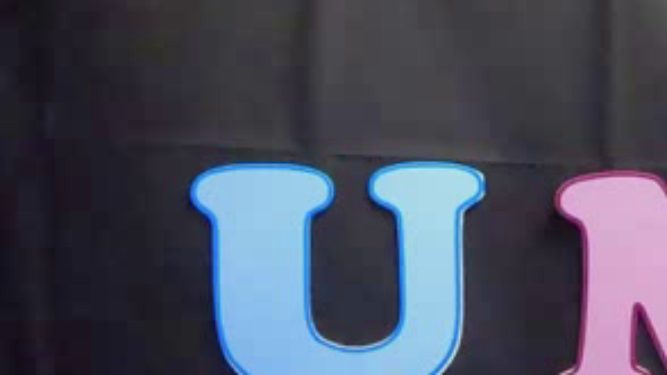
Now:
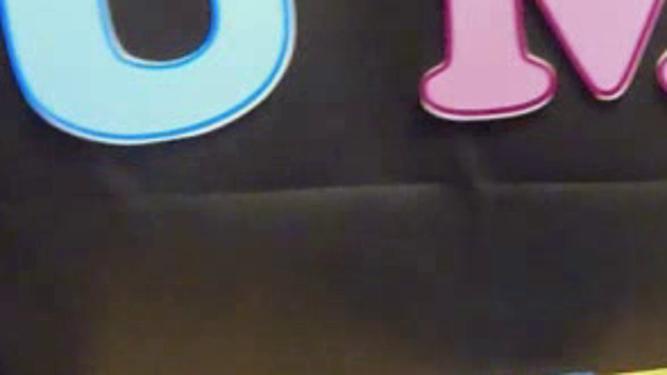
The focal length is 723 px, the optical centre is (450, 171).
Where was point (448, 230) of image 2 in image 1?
out of view
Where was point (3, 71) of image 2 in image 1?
[205, 330]
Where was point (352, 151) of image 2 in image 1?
out of view
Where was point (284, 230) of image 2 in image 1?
out of view
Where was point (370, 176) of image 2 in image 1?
out of view
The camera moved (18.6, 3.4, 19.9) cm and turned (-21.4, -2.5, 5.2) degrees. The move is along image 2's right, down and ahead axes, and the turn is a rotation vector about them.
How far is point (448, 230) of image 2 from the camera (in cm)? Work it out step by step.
Same point in image 1: out of view, so can't triangulate
Estimated depth ≈ 65.0 cm
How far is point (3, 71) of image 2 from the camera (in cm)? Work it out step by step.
Same point in image 1: (205, 330)
Lens distortion: too large to triangulate
Estimated depth ≈ 61.3 cm
